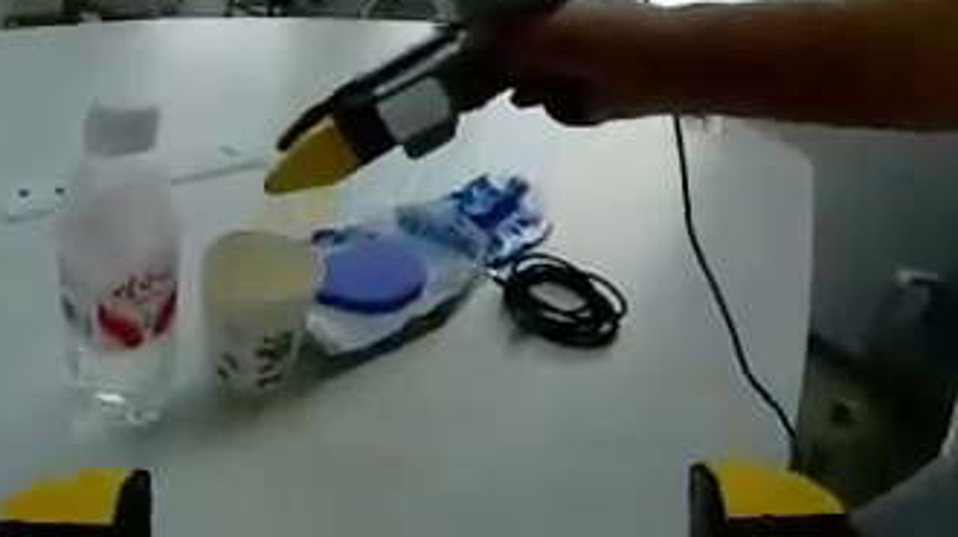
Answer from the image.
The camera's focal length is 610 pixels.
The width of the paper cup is five centimetres.
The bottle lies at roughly twenty-four centimetres from the camera.
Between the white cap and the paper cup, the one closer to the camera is the white cap.
